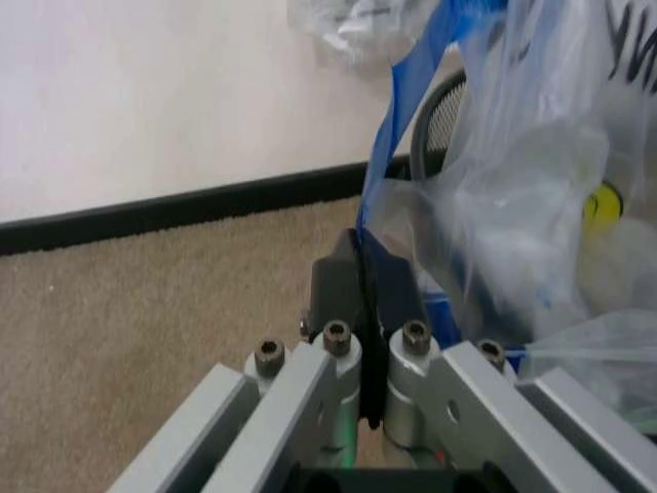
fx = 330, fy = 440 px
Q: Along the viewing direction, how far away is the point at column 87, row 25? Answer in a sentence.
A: The photo places the point at column 87, row 25 at a depth of 15 in.
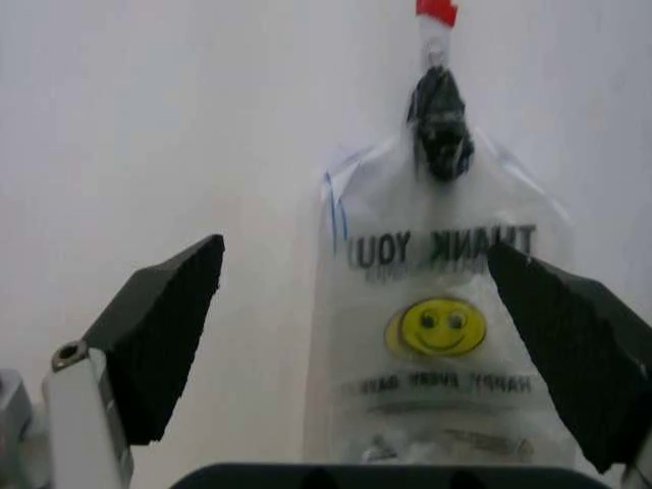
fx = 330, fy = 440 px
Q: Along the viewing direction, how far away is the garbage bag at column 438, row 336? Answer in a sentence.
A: The photo places the garbage bag at column 438, row 336 at a depth of 17 in.
